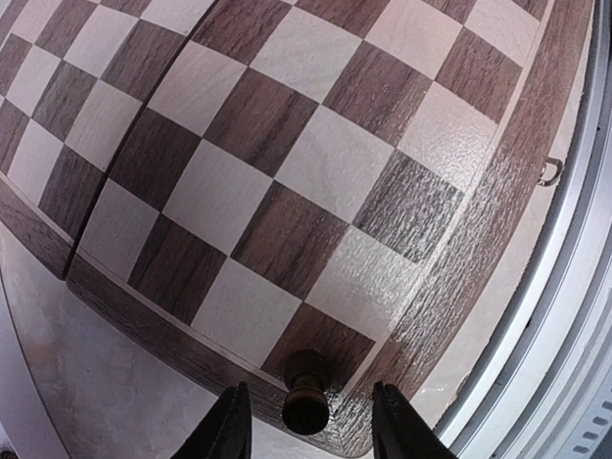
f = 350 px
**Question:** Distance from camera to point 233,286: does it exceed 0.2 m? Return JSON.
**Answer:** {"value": false}

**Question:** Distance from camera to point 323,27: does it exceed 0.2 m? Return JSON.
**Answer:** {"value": false}

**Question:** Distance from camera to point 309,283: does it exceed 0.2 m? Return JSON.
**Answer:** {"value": false}

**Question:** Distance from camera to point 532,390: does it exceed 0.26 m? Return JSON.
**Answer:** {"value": false}

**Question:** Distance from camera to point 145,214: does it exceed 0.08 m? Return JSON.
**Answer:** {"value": true}

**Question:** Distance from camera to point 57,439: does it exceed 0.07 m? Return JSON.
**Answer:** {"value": true}

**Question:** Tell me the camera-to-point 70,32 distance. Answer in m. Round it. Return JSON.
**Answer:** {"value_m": 0.12}

